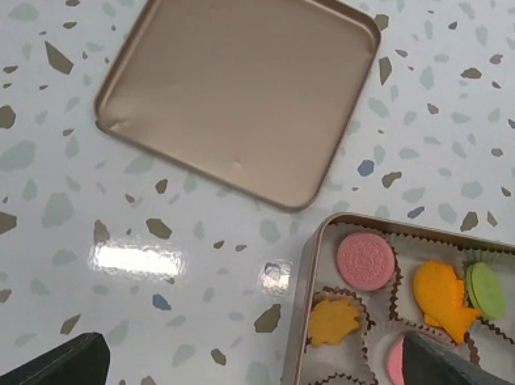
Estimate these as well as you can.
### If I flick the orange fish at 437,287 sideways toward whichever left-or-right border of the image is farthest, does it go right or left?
Left

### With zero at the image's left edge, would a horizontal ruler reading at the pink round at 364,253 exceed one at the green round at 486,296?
No

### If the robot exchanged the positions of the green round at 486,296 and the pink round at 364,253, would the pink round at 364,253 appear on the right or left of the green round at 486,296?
Right

